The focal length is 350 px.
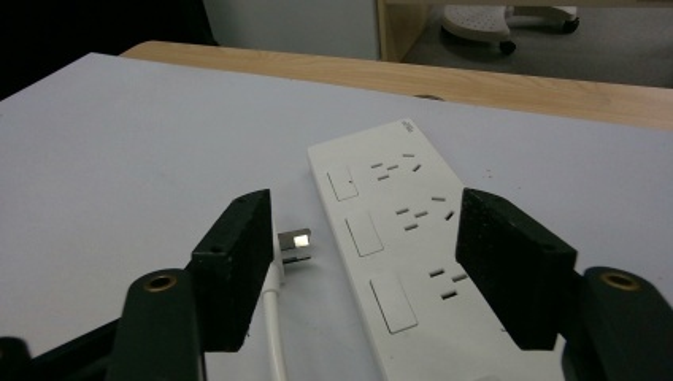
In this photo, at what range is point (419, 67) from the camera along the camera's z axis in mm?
399

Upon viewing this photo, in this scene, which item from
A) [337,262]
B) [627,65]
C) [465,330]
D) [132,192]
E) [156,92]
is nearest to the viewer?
[465,330]

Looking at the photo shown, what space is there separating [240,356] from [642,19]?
217.4 centimetres

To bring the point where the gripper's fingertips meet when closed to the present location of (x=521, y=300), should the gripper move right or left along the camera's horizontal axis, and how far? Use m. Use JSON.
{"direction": "right", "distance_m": 0.032}

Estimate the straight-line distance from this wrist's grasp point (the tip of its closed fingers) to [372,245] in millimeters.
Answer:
80

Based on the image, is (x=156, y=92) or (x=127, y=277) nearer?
(x=127, y=277)

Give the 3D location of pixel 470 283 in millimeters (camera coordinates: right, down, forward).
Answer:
(65, 44, 165)

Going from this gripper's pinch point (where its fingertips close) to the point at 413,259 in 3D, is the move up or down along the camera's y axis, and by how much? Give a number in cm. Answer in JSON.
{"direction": "down", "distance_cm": 2.7}

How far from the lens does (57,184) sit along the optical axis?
0.319m

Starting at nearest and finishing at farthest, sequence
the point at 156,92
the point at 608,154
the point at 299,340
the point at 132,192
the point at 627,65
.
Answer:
1. the point at 299,340
2. the point at 608,154
3. the point at 132,192
4. the point at 156,92
5. the point at 627,65

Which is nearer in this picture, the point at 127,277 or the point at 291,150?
the point at 127,277

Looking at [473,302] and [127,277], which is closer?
[473,302]

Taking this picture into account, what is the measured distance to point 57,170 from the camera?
0.336m

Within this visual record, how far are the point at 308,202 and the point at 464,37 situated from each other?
64.66 inches

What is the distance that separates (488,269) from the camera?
90 millimetres

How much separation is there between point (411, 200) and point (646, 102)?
25.6cm

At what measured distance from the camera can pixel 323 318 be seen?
0.191 meters

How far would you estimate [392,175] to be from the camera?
224 millimetres

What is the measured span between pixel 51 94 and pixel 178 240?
0.392m

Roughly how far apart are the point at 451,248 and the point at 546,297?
0.111 m

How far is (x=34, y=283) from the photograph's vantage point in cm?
24.0

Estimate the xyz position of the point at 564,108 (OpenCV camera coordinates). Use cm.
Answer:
(20.6, -7.4, 30.7)

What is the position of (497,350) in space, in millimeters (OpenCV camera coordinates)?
(68, 66, 143)

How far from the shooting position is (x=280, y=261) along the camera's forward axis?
193mm

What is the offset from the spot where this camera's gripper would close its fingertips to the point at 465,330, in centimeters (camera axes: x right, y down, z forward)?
(4.8, 5.3, 3.8)

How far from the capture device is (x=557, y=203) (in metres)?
0.218

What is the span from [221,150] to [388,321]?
0.226 m
